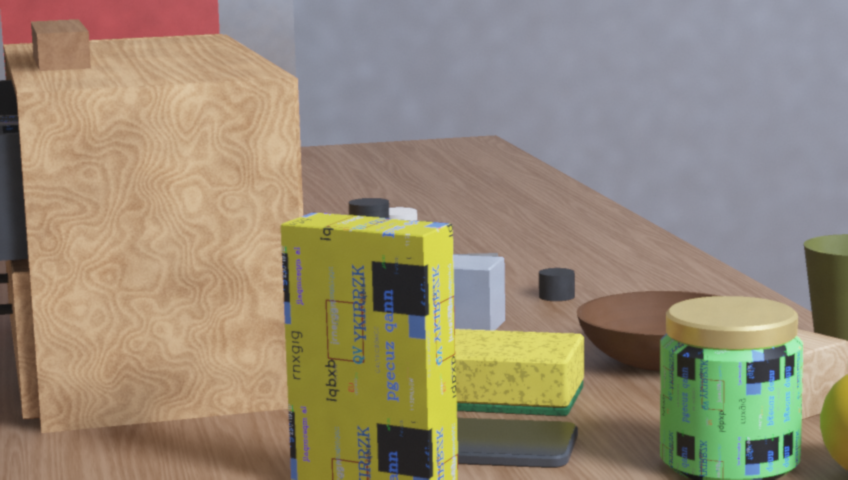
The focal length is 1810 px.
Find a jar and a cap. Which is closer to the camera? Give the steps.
Jar: at (731, 389), depth: about 108.2 cm
Cap: at (556, 284), depth: about 155.5 cm
Compare the depths: 108.2 < 155.5
Answer: jar
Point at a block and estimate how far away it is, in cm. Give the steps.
Location: (60, 45)
Opposite edges: (32, 46), (88, 43)
Size in pixels = sqrt((88 - 32)^2 + (46 - 43)^2) = 56 px
Real size: about 4.1 cm
Depth = focal length * real size / size in pixels = 1810 * 4.1 / 56 = 132.5 cm
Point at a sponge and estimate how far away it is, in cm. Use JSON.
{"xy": [518, 372], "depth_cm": 124.1}
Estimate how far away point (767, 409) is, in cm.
108.6
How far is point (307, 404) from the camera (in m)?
1.103
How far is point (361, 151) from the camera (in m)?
2.375
